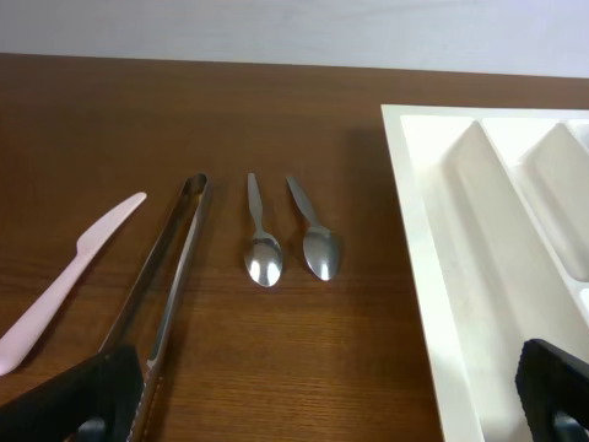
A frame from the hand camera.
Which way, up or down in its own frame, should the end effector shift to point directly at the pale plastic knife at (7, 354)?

Down

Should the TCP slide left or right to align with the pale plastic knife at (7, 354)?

Left

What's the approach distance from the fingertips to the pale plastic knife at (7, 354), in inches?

4.2 in

